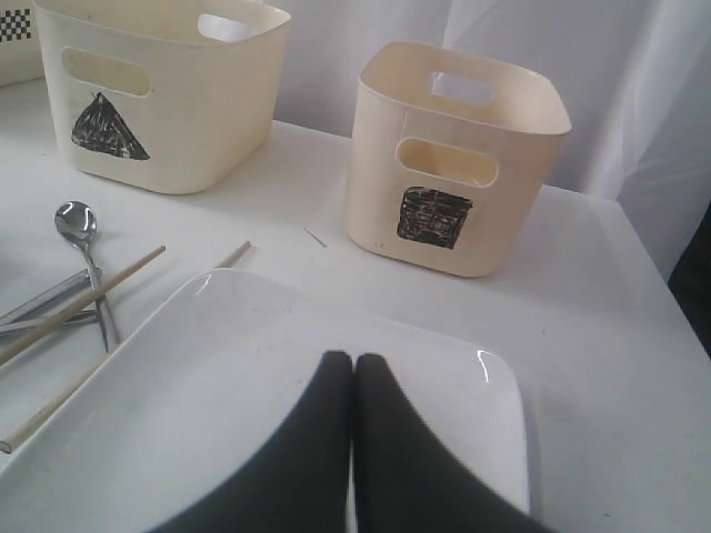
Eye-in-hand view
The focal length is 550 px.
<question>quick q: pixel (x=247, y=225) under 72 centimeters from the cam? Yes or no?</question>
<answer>Yes.</answer>
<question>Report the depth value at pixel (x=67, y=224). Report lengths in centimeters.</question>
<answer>43.9 centimeters.</answer>
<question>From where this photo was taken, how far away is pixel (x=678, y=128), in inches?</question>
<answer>28.5 inches.</answer>
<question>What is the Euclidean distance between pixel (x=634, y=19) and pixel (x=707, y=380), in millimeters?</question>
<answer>478 millimeters.</answer>
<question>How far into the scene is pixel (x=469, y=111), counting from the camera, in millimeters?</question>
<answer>631 millimeters.</answer>
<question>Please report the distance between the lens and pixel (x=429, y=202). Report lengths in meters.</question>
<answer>0.442 meters.</answer>
